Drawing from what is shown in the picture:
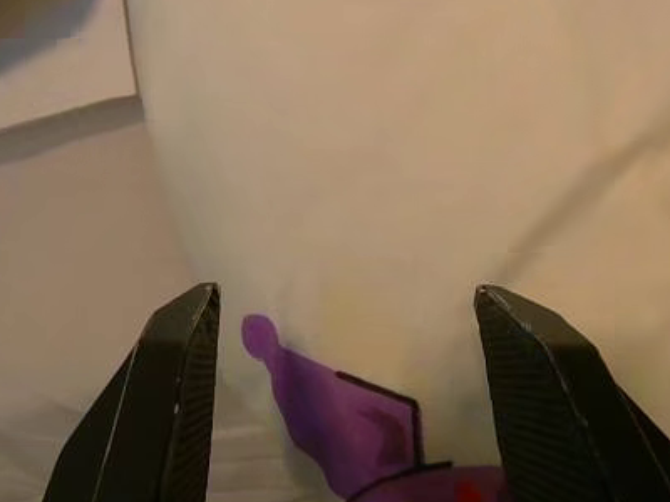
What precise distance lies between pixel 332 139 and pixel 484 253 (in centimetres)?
4.7

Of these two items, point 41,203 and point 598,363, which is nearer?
point 598,363

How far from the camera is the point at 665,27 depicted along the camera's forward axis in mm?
153

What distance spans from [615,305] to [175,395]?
0.095 metres

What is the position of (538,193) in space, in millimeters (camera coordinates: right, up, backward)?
(43, 12, -146)

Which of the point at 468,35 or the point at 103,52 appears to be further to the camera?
the point at 103,52

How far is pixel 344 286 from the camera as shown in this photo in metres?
0.154

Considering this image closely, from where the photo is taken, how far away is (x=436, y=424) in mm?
147

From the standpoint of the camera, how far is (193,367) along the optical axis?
0.089 m

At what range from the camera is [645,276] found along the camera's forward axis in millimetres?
139

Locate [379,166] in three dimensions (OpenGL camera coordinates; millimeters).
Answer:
(10, 20, -159)

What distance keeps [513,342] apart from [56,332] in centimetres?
15.3

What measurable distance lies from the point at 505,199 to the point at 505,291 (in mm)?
38

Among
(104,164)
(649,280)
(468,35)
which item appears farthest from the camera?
(104,164)

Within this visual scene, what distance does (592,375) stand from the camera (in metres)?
0.086

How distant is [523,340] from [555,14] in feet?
0.319

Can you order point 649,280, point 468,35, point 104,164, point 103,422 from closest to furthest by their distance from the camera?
point 103,422 < point 649,280 < point 468,35 < point 104,164

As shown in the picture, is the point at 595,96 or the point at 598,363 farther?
the point at 595,96

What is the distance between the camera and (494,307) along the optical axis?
0.109 meters

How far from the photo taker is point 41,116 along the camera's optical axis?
9.00 inches

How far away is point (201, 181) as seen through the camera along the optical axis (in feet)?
0.579

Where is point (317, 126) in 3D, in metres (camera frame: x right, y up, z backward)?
(-0.004, 0.031, -0.168)

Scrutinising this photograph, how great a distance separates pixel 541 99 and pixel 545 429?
0.088 meters
